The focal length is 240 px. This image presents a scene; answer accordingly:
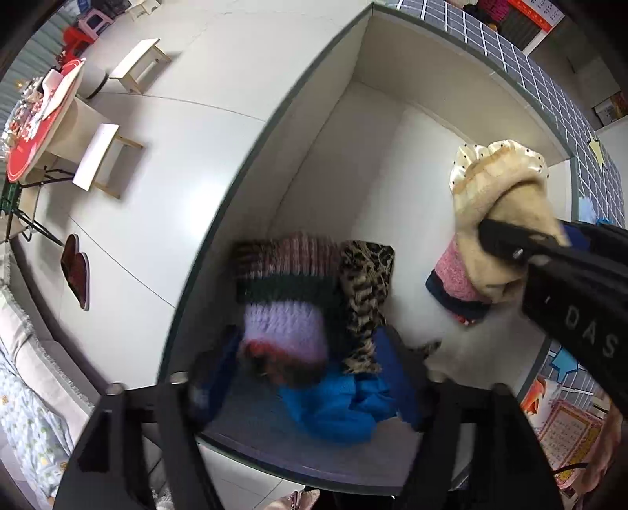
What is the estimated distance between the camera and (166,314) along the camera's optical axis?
84mm

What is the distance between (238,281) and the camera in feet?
0.361

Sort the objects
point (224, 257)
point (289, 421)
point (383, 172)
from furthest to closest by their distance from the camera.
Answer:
1. point (383, 172)
2. point (289, 421)
3. point (224, 257)

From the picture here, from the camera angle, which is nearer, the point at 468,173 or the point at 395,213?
the point at 468,173

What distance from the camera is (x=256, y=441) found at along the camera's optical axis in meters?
0.105

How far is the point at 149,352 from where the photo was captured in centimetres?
8.5

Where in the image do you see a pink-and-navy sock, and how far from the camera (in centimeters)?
[455, 274], 14.1 centimeters

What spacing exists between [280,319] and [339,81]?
170mm

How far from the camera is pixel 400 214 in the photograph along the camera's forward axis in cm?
18.1

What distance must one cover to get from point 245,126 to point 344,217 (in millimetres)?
113

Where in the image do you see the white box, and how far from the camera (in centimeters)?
(333, 157), 18.0 centimeters

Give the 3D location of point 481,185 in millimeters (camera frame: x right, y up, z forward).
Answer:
(90, 43, 96)

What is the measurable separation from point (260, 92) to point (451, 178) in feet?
0.570

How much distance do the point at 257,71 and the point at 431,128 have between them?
6.83 inches

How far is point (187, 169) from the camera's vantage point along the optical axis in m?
0.084

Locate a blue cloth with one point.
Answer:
(337, 404)

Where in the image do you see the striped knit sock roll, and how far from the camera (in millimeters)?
[283, 298], 102 millimeters

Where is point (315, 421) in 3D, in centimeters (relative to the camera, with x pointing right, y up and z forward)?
(0.4, -8.7, 11.7)

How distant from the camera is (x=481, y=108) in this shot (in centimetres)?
13.1

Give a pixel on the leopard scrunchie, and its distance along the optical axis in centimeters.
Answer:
[364,290], 13.8 centimeters

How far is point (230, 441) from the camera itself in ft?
0.316

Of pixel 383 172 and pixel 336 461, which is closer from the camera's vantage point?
pixel 336 461
